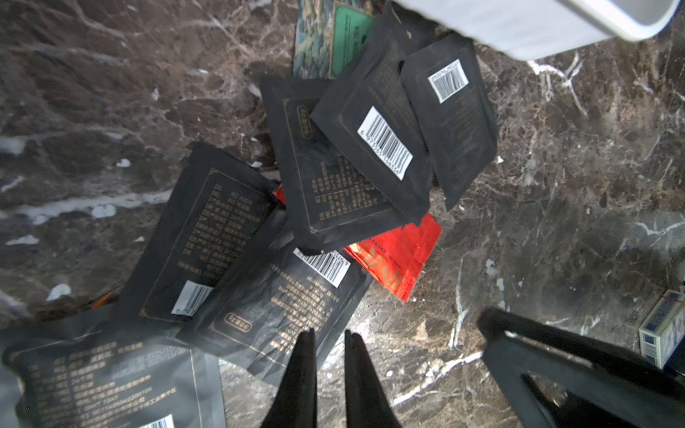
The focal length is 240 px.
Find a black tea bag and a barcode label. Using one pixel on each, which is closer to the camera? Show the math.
Black tea bag: at (441, 72), depth ≈ 14.6 cm
Barcode label: at (374, 130), depth ≈ 12.1 cm
Depths: 12.1 < 14.6
Closer: barcode label
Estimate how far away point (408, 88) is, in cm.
13.3
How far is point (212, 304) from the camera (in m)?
0.12
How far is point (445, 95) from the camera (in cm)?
14.7
